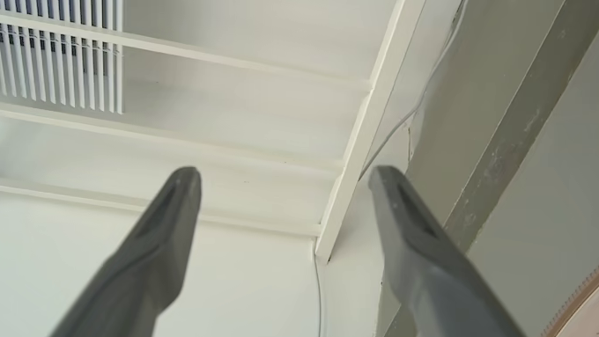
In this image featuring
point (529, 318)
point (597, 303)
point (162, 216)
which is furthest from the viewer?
point (529, 318)

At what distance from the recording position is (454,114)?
0.861m

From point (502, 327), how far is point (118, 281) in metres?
0.064

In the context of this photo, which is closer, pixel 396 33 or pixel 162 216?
pixel 162 216

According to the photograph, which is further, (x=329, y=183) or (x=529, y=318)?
(x=329, y=183)

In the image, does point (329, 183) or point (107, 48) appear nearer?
point (107, 48)

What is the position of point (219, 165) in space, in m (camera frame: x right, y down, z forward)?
(-0.193, -0.006, 1.045)

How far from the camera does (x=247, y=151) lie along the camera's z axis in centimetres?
89.0

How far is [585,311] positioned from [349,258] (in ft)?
2.175

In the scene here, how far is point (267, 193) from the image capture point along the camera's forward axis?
106.0 cm

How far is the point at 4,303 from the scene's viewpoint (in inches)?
35.23

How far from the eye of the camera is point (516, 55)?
0.695 metres

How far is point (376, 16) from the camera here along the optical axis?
3.223ft

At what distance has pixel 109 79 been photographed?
2.839ft

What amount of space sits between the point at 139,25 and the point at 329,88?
47.4 centimetres

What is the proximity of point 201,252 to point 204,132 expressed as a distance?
0.942ft

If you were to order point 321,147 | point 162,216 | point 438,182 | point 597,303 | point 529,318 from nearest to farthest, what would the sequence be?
point 162,216, point 597,303, point 529,318, point 438,182, point 321,147

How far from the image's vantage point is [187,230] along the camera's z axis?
95 mm

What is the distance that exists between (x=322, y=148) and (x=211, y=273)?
1.342ft

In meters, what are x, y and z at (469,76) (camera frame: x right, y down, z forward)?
(0.322, -0.176, 0.827)

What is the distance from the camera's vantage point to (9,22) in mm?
719

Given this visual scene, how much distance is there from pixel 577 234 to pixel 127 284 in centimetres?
69.5

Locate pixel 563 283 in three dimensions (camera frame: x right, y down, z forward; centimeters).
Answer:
(37.4, 16.3, 63.8)
